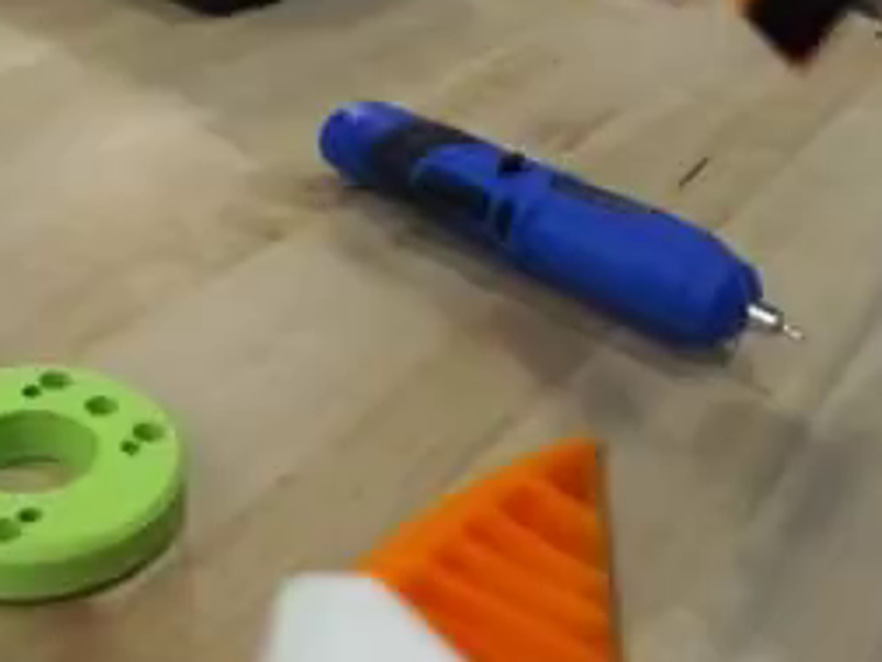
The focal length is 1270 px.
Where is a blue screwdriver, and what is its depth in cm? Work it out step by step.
Position in the image: (575, 232)
Endpoints: (339, 112), (783, 335)
Apparent span = sqrt((783 - 339)^2 + (335 - 112)^2) = 497 px
Real span: about 21.6 cm
Distance = focal length * real span / apparent span = 1270 * 21.6 / 497 = 55.2 cm
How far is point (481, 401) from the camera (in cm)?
46.9
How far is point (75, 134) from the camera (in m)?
0.567
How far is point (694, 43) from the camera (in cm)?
80.2
